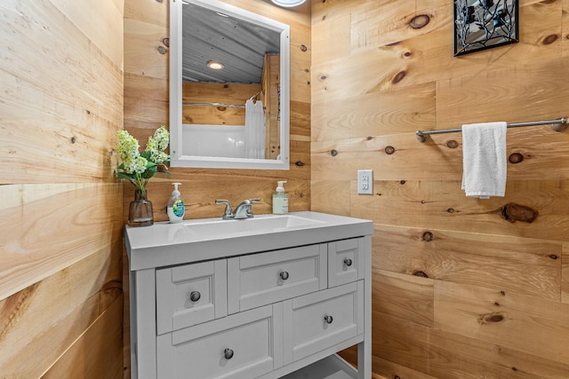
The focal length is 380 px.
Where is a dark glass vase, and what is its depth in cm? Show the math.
Position in the image: (140, 210)
Endpoints: (140, 190), (140, 225)
Size in the image = 225 − 190 = 35 px
Actual size ≈ 16.4 cm
Depth = focal length × actual size ÷ size in the image = 380 × 16.4 ÷ 35 = 178.1 cm
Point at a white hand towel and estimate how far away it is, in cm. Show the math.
Position in the image: (484, 159)
Endpoints: (484, 122), (484, 198)
Size in the image = 198 − 122 = 76 px
Actual size ≈ 34.1 cm
Depth = focal length × actual size ÷ size in the image = 380 × 34.1 ÷ 76 = 170.5 cm
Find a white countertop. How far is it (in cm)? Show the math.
Position in the image: (233, 241)
Endpoints: (126, 248), (372, 224)
Size in the image = √((372 − 126)² + (248 − 224)²) = 247 px
Actual size ≈ 98.3 cm
Depth = focal length × actual size ÷ size in the image = 380 × 98.3 ÷ 247 = 151.2 cm
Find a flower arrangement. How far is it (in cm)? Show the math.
Position in the image: (142, 160)
Endpoints: (129, 180), (163, 125)
Size in the image = √((163 − 129)² + (180 − 125)²) = 65 px
Actual size ≈ 29.1 cm
Depth = focal length × actual size ÷ size in the image = 380 × 29.1 ÷ 65 = 170.1 cm
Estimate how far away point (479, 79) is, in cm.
181.2
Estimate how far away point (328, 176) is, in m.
2.383
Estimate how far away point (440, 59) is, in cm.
192.6
